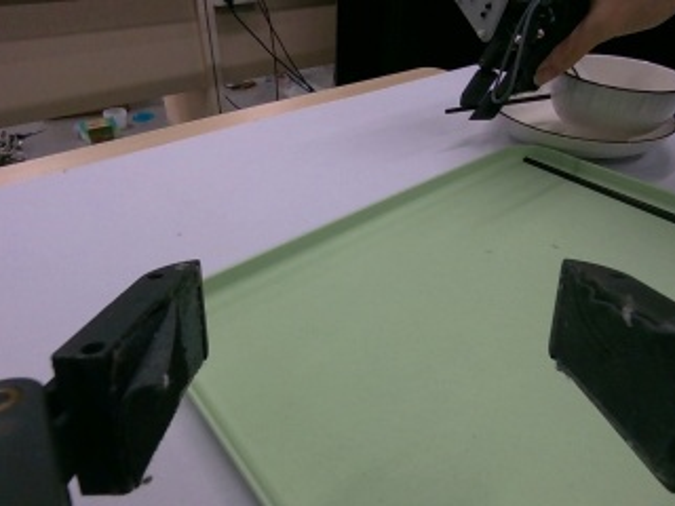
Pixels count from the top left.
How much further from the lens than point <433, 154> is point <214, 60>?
About 118.3 cm.
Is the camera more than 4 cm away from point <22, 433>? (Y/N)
Y.
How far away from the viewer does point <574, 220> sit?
About 35.5 cm.
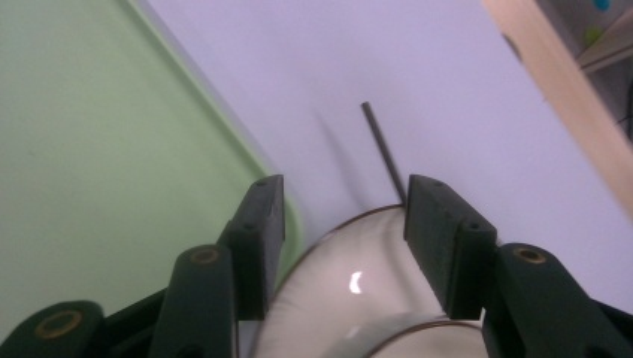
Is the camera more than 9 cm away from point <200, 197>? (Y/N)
Y.
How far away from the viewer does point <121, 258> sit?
About 15.6 cm.
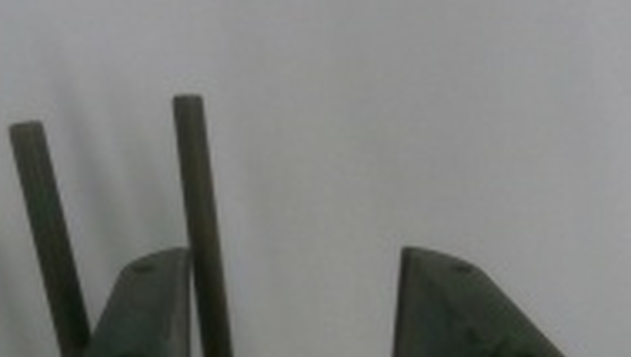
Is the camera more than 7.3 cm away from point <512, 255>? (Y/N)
Y.
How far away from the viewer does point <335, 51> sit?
About 15.2 cm.
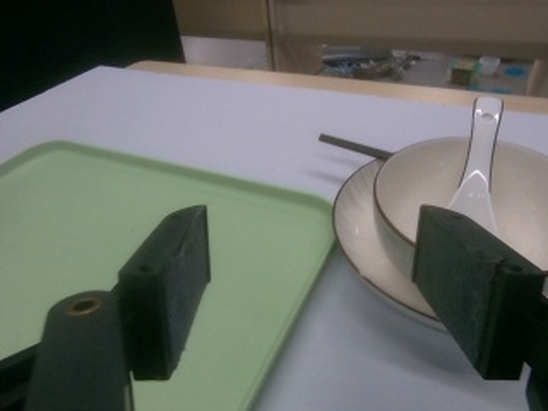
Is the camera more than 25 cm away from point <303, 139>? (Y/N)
Y.
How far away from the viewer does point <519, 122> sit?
About 38.5 cm.
